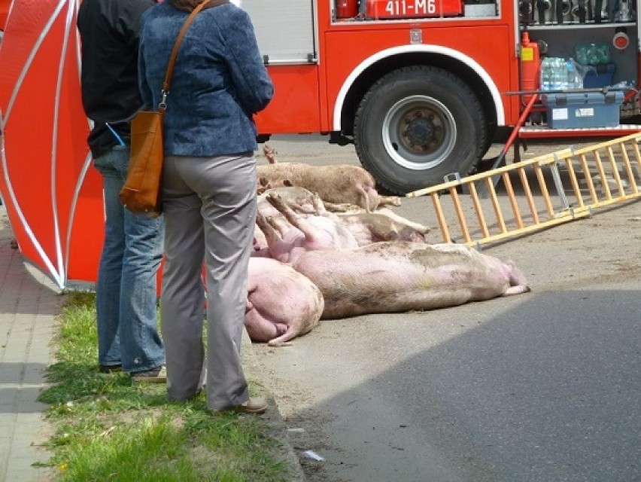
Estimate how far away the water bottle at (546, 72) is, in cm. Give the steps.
Endpoints: (545, 57), (544, 91)
True span ≈ 32.6 cm
Apparent span = √((545 − 544)² + (91 − 57)²) = 34 px
Focal length ≈ 1210 px
Distance = focal length × true span / apparent span = 1210 × 32.6 / 34 = 1160.2 cm
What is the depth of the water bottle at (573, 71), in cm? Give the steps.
Endpoints: (572, 58), (576, 89)
True span ≈ 30.2 cm
Apparent span = √((576 − 572)² + (89 − 58)²) = 31 px
Distance = focal length × true span / apparent span = 1210 × 30.2 / 31 = 1178.8 cm
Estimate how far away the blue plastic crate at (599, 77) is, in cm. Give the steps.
Endpoints: (584, 75), (614, 75)
True span ≈ 29.6 cm
Apparent span = 614 − 584 = 30 px
Distance = focal length × true span / apparent span = 1210 × 29.6 / 30 = 1193.9 cm
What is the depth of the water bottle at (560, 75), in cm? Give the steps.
Endpoints: (560, 57), (561, 89)
True span ≈ 30.9 cm
Apparent span = √((561 − 560)² + (89 − 57)²) = 32 px
Distance = focal length × true span / apparent span = 1210 × 30.9 / 32 = 1168.4 cm
